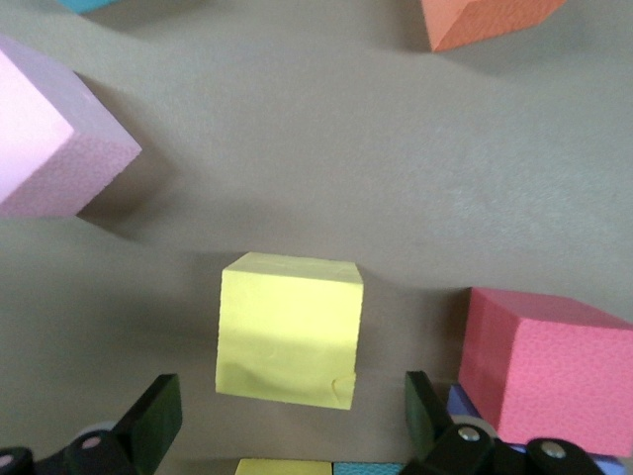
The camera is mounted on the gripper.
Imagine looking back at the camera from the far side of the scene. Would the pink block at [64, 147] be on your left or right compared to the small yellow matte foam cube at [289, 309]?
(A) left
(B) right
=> B
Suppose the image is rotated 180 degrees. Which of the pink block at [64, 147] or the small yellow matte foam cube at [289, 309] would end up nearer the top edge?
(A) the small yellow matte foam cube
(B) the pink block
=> A
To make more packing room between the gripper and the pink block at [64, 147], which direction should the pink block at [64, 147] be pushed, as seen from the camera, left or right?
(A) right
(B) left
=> B
